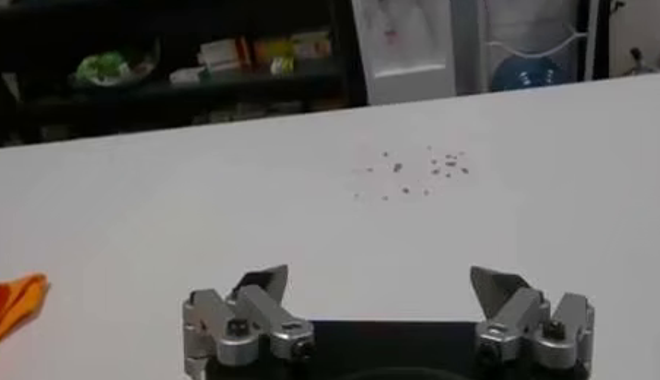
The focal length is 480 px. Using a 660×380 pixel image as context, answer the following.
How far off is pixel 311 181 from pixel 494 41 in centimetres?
155.2

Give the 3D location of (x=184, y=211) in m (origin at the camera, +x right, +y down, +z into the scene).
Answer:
(-0.151, 0.022, 0.511)

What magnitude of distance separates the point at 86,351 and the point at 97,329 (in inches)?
0.81

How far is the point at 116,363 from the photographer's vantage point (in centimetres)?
36.8

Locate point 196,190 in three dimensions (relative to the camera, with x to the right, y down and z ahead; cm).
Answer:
(-14.7, 0.0, 53.9)

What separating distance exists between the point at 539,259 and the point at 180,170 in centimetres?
41.3

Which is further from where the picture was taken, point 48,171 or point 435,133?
point 48,171

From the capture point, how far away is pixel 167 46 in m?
2.038

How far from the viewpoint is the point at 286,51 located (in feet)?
6.048

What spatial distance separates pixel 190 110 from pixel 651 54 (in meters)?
1.894

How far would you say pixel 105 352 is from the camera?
0.379 meters

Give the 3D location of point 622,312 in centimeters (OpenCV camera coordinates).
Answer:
(19.4, 8.1, 30.9)

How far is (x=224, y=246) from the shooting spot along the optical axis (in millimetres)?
452

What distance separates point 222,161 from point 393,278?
29.1 centimetres

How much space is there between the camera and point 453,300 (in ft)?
1.138

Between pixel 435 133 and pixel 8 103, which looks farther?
pixel 8 103

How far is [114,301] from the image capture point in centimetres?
42.2

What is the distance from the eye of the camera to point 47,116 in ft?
7.399

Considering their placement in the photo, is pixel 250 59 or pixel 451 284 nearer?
pixel 451 284

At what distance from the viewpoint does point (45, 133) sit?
7.594 ft

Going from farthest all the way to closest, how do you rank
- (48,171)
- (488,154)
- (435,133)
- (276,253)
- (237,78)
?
(237,78) → (48,171) → (435,133) → (488,154) → (276,253)

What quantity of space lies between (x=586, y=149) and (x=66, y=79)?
6.899 ft

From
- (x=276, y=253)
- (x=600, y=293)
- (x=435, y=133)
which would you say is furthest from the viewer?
(x=435, y=133)
